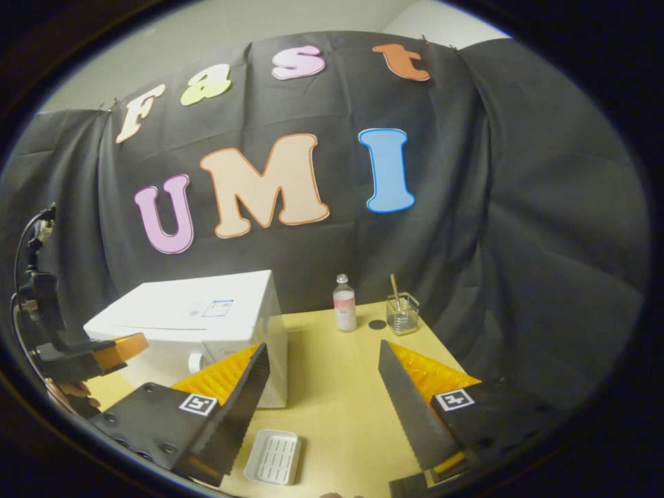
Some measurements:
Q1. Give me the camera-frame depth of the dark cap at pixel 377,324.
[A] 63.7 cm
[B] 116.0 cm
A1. [A] 63.7 cm

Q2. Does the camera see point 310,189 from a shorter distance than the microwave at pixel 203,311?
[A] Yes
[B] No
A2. [B] No

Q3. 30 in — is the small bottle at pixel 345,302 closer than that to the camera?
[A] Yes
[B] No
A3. [A] Yes

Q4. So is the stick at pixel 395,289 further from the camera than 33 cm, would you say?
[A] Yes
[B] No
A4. [A] Yes

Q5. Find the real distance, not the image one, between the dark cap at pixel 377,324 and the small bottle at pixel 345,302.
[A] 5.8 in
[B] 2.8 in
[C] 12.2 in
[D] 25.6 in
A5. [A] 5.8 in

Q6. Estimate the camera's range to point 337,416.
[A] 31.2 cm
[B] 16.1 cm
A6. [A] 31.2 cm

